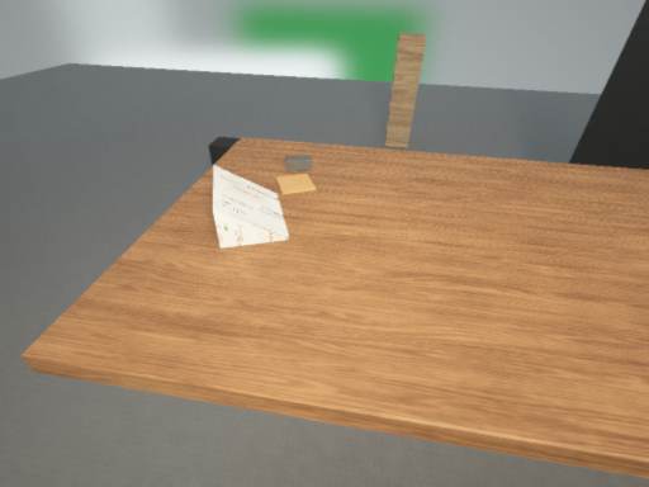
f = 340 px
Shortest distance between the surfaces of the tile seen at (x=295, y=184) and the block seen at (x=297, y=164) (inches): 0.8 inches
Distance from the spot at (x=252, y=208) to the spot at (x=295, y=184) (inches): 5.4 inches
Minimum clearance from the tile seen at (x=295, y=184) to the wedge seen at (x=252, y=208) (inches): 0.4 inches
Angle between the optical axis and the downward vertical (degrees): 53 degrees
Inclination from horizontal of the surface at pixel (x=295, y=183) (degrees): 1 degree
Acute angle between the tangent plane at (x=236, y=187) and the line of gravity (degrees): 57 degrees
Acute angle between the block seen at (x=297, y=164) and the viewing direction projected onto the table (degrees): 82 degrees
